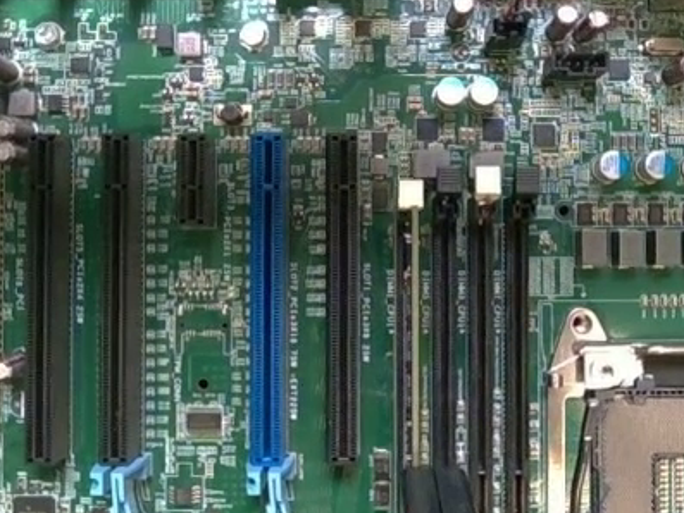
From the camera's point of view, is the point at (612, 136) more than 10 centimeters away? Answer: yep
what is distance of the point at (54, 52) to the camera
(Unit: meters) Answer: roughly 0.20 meters
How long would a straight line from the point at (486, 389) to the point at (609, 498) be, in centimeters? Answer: roughly 5 centimeters
